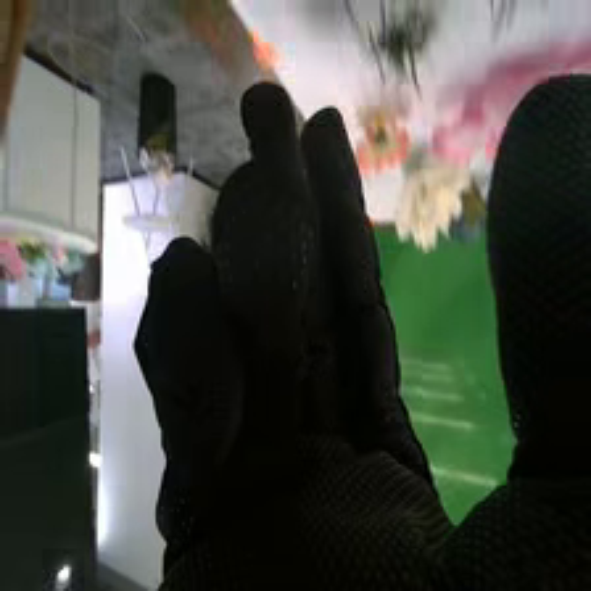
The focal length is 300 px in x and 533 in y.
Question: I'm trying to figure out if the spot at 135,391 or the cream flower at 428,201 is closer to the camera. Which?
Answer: The cream flower at 428,201.

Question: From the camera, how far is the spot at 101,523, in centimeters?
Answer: 300.9 cm.

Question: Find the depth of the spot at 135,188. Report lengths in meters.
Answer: 2.990 m.

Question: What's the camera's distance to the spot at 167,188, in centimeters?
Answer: 294.2 cm.

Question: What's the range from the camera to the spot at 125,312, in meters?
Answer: 2.991 m.

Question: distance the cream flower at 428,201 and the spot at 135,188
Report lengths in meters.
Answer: 3.301 m.

